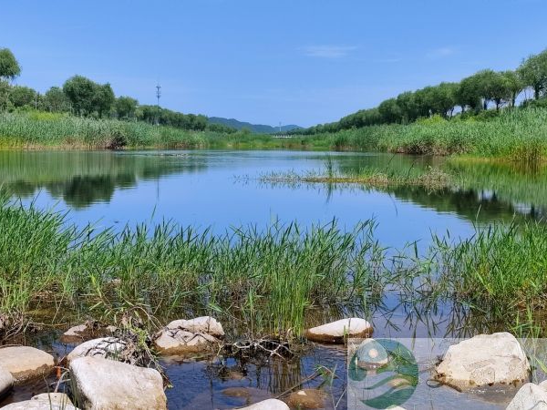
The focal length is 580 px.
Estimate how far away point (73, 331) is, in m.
5.23
